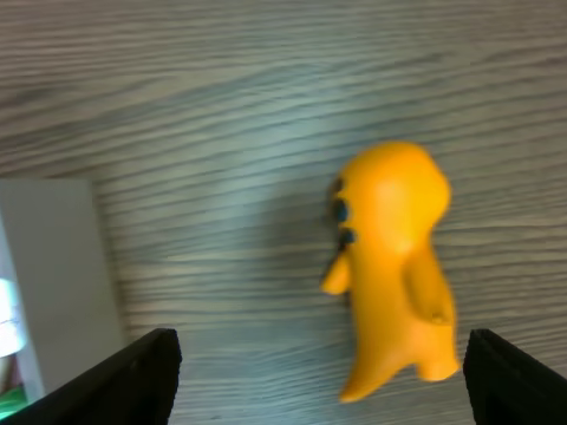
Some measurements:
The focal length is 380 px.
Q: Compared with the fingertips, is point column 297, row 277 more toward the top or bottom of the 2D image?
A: Top
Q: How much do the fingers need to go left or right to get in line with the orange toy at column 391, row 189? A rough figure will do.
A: Right 4 cm
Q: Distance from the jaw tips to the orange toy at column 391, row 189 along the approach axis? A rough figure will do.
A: About 12 cm
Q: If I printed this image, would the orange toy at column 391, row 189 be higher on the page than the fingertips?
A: Yes
